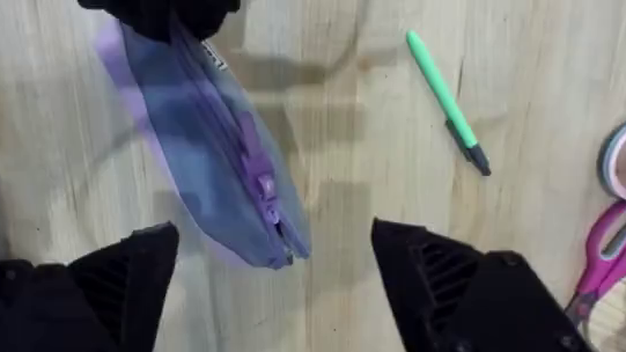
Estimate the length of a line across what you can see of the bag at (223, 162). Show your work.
True span ≈ 17.4 cm
Endpoints: (149, 39), (286, 265)
Span in the image = sqrt((286 - 149)^2 + (265 - 39)^2) = 264 px
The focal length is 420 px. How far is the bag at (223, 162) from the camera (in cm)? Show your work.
Distance = focal length * true span / span in the image = 420 * 17.4 / 264 = 27.7 cm
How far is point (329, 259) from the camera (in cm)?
39.8
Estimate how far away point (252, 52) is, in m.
0.34
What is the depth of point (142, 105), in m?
0.32
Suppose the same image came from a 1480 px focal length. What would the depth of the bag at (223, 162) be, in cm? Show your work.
Distance = focal length * true span / span in the image = 1480 * 17.4 / 264 = 97.5 cm
